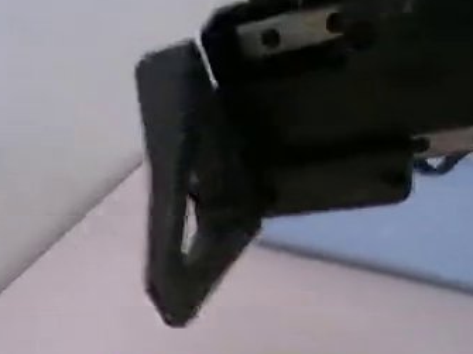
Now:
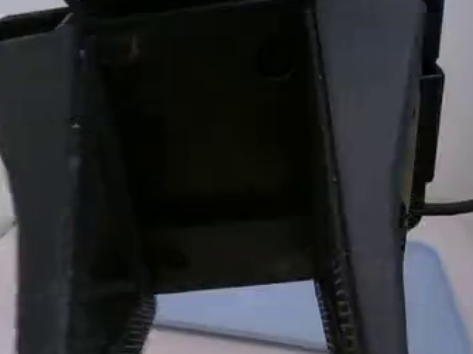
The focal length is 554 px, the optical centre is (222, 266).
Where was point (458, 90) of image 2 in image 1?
out of view
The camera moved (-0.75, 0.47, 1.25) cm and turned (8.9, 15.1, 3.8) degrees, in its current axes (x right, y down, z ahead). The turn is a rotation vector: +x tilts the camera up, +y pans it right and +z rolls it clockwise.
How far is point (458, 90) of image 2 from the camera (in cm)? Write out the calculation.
In image 1: out of view, so can't triangulate
Estimated depth ≈ 76.5 cm
